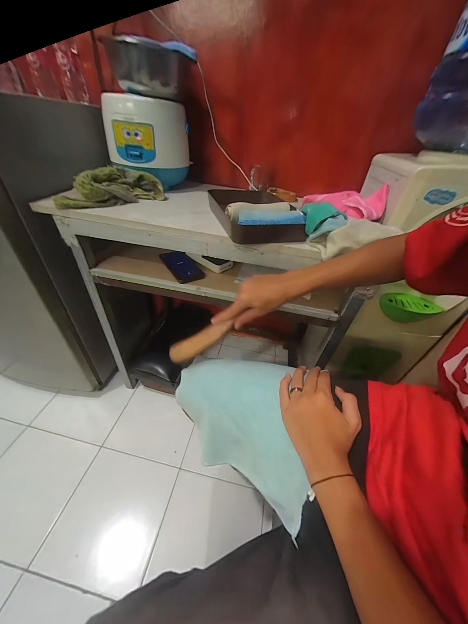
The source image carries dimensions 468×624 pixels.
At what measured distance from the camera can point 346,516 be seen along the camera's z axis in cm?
21.9

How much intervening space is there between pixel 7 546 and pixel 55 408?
40.1 cm

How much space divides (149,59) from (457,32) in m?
0.650

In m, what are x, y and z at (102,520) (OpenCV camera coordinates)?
(-0.410, 0.648, 0.692)

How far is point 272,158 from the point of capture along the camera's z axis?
90.3cm

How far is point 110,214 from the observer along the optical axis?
1.679 ft

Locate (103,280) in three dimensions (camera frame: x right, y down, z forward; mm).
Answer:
(-361, -86, 616)

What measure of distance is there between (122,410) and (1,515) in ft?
1.319

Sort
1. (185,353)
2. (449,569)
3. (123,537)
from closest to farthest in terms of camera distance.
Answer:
1. (449,569)
2. (185,353)
3. (123,537)

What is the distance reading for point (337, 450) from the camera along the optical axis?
274mm

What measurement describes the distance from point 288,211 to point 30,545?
113.0 centimetres

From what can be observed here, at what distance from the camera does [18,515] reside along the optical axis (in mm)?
669

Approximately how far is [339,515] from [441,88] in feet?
2.734

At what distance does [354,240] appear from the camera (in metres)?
0.421

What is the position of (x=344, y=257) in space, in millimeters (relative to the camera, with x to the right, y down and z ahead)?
(183, -91, 369)

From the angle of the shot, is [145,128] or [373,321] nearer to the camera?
[145,128]

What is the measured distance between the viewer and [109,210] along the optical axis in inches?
20.66

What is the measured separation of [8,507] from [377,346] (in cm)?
127.4

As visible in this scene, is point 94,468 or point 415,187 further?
point 94,468

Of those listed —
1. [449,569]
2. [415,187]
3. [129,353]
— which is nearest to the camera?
[449,569]

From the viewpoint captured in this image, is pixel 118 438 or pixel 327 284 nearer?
pixel 327 284

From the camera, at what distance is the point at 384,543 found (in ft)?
0.649

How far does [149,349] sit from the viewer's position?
1127mm
